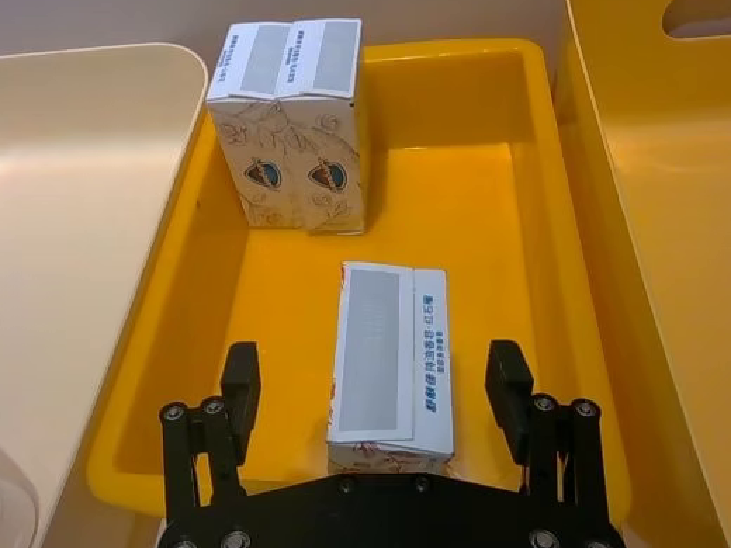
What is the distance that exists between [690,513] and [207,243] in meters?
0.216

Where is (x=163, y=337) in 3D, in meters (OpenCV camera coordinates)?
(-0.083, 0.026, 0.226)

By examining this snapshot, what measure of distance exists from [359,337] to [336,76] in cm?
13.0

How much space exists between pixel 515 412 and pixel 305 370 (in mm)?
146

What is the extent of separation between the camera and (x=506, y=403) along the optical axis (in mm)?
156

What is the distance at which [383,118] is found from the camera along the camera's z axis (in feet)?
1.089

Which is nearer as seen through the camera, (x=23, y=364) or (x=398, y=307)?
(x=398, y=307)

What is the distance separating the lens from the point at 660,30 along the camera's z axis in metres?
0.287

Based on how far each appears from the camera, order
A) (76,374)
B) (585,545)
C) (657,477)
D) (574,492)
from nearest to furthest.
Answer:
1. (585,545)
2. (574,492)
3. (657,477)
4. (76,374)

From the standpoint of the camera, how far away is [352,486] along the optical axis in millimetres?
122

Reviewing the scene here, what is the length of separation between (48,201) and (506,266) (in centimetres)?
31.1

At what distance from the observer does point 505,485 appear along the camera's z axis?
244 millimetres

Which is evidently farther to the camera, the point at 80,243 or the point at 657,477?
the point at 80,243

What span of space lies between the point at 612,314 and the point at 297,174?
6.32 inches

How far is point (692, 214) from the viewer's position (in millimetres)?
303

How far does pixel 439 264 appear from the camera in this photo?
0.998 ft

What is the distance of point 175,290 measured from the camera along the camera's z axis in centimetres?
23.8

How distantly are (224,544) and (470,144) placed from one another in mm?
284

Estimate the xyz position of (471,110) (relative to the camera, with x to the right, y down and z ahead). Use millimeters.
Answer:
(62, -96, 323)

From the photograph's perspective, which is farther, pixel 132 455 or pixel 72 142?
pixel 72 142

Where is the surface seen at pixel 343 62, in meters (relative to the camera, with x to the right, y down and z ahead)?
(-0.010, -0.097, 0.247)

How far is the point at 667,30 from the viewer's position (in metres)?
0.292

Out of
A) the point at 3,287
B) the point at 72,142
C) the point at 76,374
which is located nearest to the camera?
the point at 76,374
